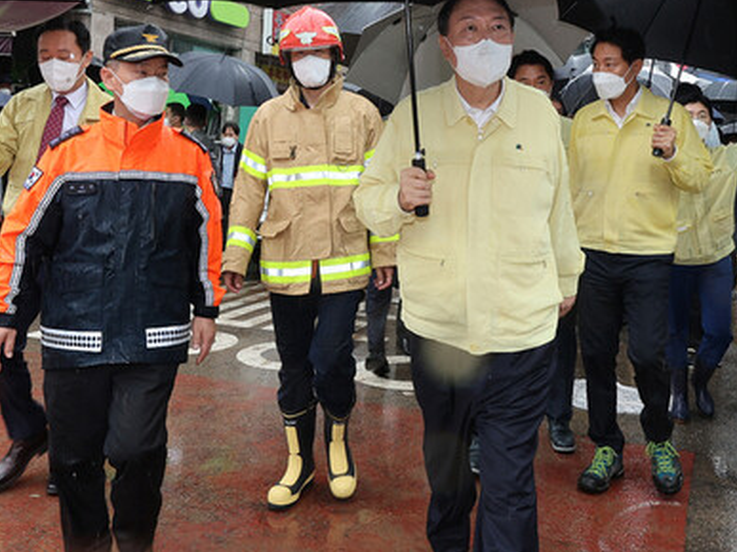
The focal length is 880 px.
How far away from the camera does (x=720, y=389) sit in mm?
5628

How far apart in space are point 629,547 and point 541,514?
0.41 meters

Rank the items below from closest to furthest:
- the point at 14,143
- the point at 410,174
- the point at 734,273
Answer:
the point at 410,174 → the point at 14,143 → the point at 734,273

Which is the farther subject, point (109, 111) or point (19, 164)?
point (19, 164)

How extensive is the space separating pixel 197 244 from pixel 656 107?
7.12 ft

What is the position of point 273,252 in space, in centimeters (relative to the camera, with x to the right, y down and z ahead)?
(-39, -12, 378)

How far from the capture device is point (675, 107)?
3738 millimetres

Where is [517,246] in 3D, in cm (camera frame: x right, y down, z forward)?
(46, -10, 267)

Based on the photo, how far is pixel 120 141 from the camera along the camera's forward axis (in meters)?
2.96

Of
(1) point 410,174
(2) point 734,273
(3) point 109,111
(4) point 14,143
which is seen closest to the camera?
(1) point 410,174

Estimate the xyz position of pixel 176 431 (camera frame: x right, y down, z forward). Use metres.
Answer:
(-0.99, 0.78, 4.88)

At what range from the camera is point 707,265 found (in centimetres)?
497

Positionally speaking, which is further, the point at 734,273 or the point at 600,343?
the point at 734,273

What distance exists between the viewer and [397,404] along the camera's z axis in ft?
17.5

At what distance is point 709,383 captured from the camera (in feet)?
18.3

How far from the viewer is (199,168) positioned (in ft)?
10.1

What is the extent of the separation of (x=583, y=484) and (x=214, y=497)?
161cm

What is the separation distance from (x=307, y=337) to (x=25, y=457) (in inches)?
55.2

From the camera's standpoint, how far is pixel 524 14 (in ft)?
14.9

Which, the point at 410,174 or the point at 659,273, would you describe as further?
the point at 659,273

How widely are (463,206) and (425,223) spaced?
0.47 feet

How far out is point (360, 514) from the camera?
383 centimetres

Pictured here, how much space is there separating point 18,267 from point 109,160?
0.46 meters
